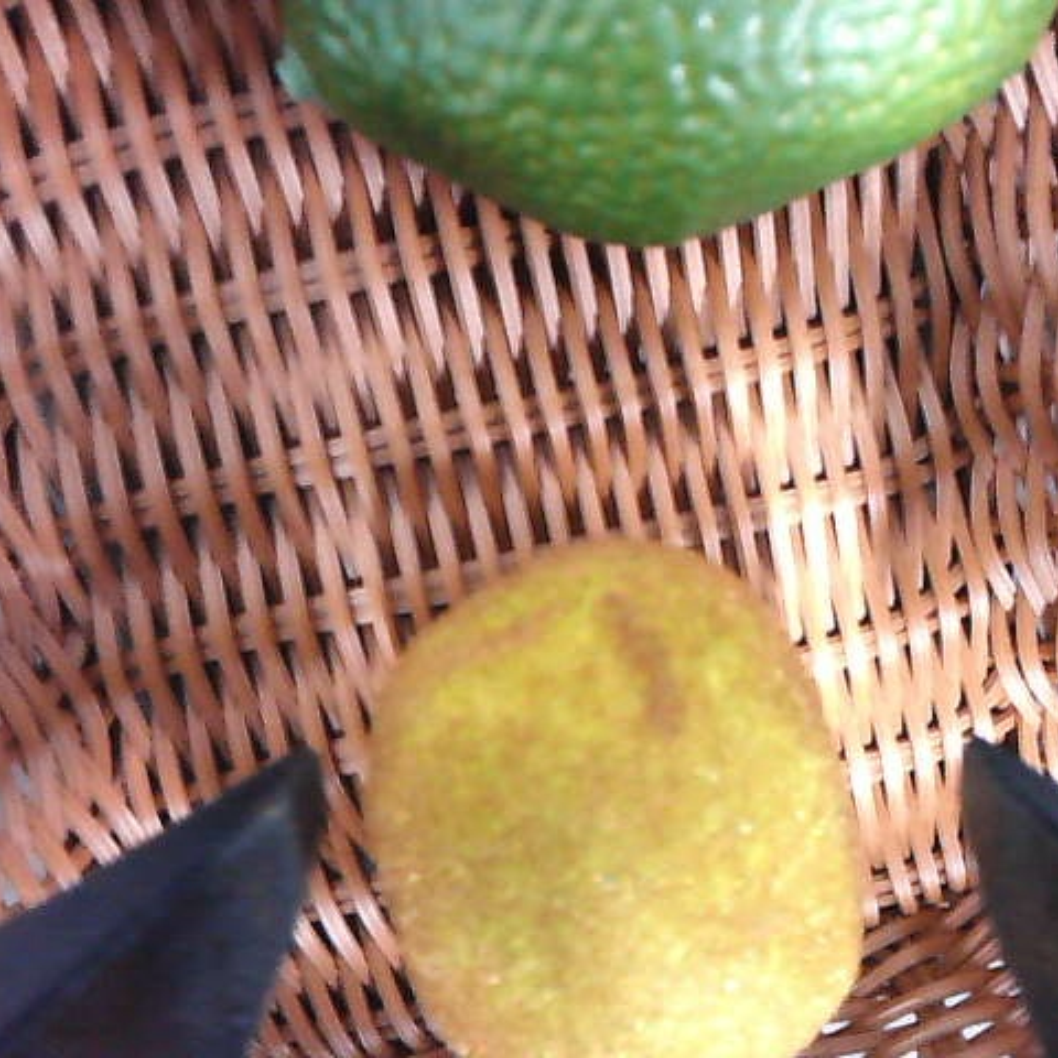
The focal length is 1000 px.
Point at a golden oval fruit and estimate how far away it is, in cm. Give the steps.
Position in the image: (611, 810)
Edges: (364, 797), (847, 797)
Apparent span = 847 − 364 = 483 px
True span ≈ 5.3 cm
Depth = focal length × true span / apparent span = 1000 × 5.3 / 483 = 11.0 cm
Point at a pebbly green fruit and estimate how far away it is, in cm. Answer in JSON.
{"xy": [662, 100], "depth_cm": 9.1}
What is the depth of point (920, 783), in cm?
15.9
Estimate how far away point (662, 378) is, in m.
0.140
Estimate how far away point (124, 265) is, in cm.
13.0
